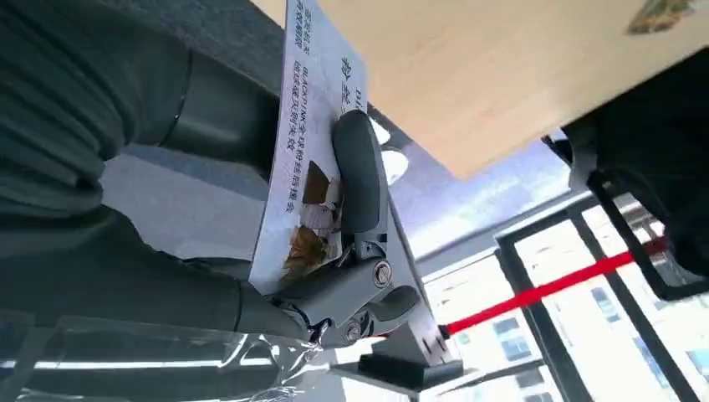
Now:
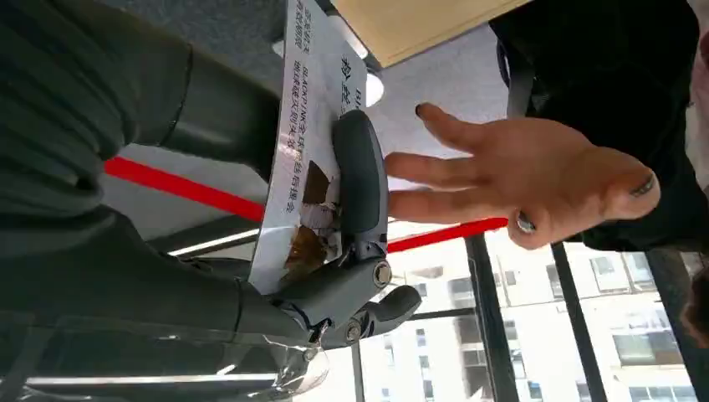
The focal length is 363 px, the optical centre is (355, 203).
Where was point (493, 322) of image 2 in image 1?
[567, 372]
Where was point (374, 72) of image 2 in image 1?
[396, 149]
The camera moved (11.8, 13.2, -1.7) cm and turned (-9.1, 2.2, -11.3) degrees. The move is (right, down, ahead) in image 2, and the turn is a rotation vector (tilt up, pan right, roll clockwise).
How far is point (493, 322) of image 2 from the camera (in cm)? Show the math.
Match in image 1: (567, 372)
Lens distortion: small
With the camera's turn undone = (567, 372) rotated by (9.1, -2.2, 11.3) degrees = (508, 337)
Parallax in x = 508 − 493 = 15 px
Pixels from centre = 508 − 355 = 153 px
Depth = (focal length × move right − pixels from centre × move ahead) / parallax = (363 × 11.8 − 153 × (-1.7)) / 15 = (4283.4 − (-260.1)) / 15 = 4543.5 / 15 = 302.9 cm
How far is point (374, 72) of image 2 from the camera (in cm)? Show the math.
Match in image 1: (396, 149)
Lens distortion: small
With the camera's turn undone = (396, 149) rotated by (9.1, -2.2, 11.3) degrees = (399, 97)
Parallax in x = 399 − 374 = 25 px
Pixels from centre = 399 − 355 = 44 px
Depth = (focal length × move right − pixels from centre × move ahead) / parallax = (363 × 11.8 − 44 × (-1.7)) / 25 = (4283.4 − (-74.8)) / 25 = 4358.2 / 25 = 174.3 cm
